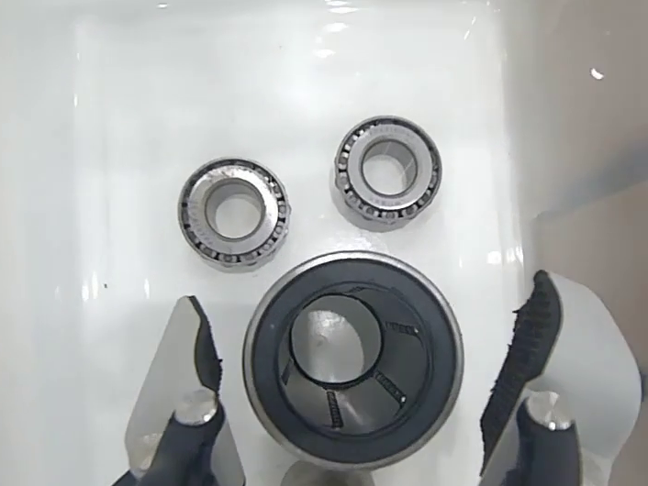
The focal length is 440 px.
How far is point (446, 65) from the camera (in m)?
0.174
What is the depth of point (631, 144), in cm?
11.8
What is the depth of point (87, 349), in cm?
16.1
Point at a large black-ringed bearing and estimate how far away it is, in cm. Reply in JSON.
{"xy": [419, 335], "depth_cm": 10.9}
